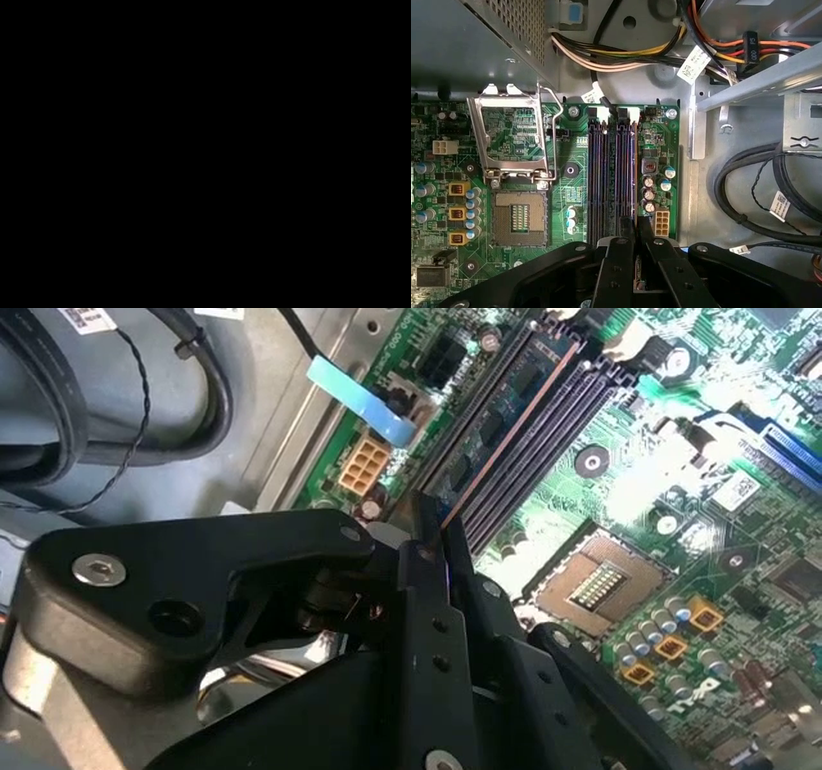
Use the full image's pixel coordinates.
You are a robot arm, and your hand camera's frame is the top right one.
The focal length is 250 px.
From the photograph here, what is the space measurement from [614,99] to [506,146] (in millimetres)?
88

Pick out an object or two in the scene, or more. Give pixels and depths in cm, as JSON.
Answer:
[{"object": "green motherboard", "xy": [450, 154], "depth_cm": 18.6}]

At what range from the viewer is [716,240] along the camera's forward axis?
0.21 meters

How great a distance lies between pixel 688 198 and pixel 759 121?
8.4cm

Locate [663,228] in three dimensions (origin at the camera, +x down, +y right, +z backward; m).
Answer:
(0.051, 0.033, -0.181)

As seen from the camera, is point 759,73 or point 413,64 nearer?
point 759,73

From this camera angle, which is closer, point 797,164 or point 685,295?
point 685,295

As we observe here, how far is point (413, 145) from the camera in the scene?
0.18 metres

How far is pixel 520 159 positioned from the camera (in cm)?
18.6

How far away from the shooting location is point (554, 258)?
0.10 meters

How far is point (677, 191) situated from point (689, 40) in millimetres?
111

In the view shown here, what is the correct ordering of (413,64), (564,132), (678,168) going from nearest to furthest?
(413,64) → (564,132) → (678,168)

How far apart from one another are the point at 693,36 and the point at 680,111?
0.06 meters

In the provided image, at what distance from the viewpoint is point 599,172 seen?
0.18m

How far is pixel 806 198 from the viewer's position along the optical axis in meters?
0.20

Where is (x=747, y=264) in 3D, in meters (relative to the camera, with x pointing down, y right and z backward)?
(0.041, 0.050, -0.096)

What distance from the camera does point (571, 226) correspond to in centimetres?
19.0

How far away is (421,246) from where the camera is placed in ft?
0.62
